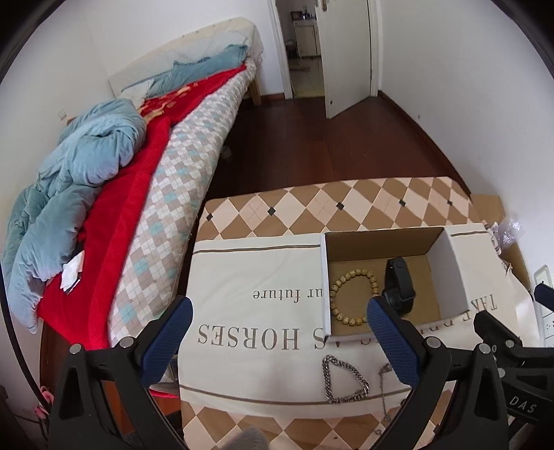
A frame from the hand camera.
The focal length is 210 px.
### Where in the image do you see an open cardboard box, and how far from the camera (in inches)? Return JSON.
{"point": [449, 274], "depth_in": 8.2}

### For this image, determine the depth of the bed @ (121, 180). Use inches. Return JSON.
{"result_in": 18.2}

